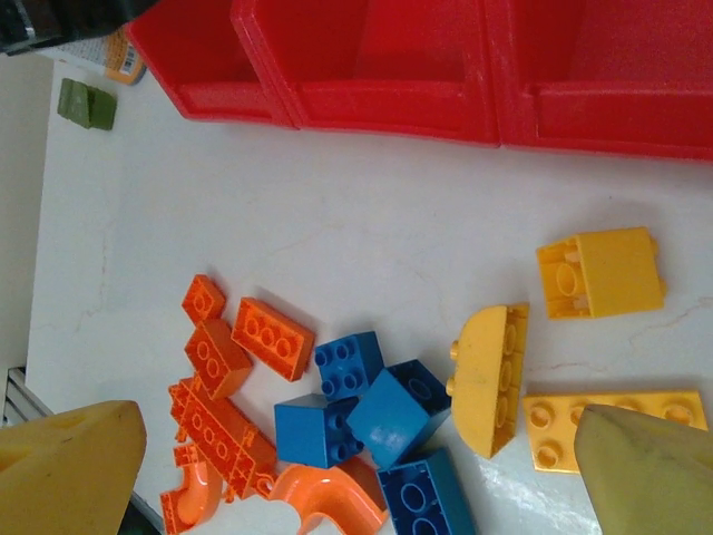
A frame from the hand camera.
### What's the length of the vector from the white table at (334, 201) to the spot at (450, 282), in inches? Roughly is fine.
4

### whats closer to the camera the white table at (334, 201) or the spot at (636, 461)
spot at (636, 461)

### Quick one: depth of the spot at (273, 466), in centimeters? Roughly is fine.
29

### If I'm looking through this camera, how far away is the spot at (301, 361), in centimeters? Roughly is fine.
27

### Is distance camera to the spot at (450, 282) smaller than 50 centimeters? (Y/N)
Y

